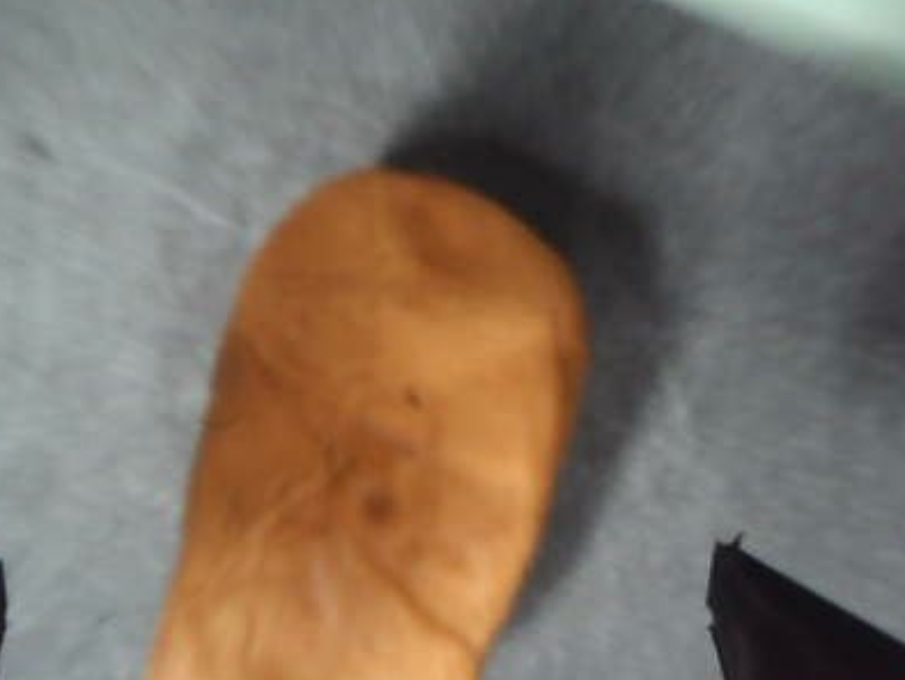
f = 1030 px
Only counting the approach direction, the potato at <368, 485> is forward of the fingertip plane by 9 mm.
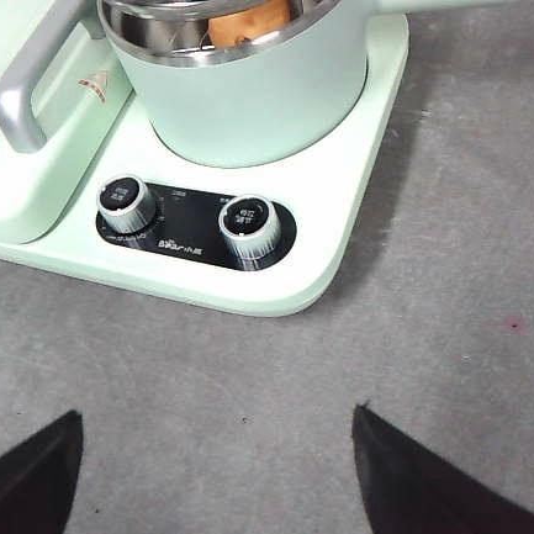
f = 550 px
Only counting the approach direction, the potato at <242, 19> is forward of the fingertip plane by 209 mm.
